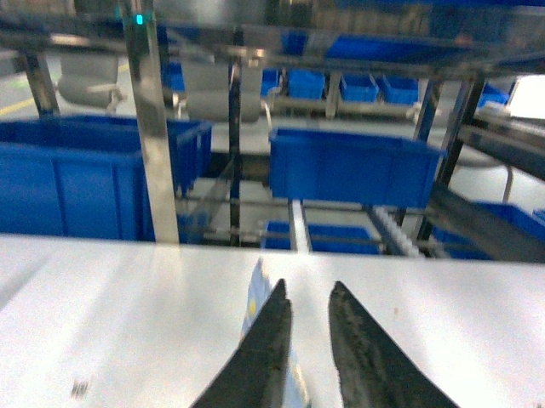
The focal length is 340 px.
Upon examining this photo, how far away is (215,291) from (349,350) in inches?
16.01

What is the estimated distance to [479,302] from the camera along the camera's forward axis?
0.475 meters

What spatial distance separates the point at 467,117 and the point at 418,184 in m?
0.379

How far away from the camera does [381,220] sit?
2.903 ft

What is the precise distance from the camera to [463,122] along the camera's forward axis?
3.683ft

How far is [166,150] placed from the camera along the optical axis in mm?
457

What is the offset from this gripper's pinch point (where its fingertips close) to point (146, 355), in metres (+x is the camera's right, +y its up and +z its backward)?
(-0.148, -0.135, -0.273)

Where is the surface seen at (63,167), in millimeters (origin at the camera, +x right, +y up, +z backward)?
(-345, 74, -561)

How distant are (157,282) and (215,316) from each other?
0.103 meters

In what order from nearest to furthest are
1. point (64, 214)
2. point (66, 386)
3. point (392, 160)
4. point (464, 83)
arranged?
1. point (66, 386)
2. point (64, 214)
3. point (392, 160)
4. point (464, 83)

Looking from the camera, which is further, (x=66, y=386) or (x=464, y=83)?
(x=464, y=83)

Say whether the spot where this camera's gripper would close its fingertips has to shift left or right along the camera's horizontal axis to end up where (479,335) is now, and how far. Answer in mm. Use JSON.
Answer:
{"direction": "right", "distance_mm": 249}

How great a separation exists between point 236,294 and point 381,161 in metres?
0.615

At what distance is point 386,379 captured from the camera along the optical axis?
0.209ft

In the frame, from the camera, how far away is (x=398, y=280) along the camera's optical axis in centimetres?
50.4

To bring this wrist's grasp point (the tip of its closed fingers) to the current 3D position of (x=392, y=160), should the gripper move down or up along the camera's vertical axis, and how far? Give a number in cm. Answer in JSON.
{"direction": "up", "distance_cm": 16.4}

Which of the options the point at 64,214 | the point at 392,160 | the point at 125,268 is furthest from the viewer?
the point at 392,160

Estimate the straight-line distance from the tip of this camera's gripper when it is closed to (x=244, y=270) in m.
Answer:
0.408

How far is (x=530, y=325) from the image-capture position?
0.441 metres

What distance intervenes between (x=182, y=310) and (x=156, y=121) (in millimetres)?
245

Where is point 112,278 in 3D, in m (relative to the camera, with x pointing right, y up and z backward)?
(-0.223, -0.092, -0.475)

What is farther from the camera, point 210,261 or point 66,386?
point 210,261

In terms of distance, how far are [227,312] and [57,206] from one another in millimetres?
373

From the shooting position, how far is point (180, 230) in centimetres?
53.1

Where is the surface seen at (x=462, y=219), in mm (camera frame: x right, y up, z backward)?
(526, -20, -937)

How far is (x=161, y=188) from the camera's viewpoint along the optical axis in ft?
1.596

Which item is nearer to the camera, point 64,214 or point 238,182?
point 64,214
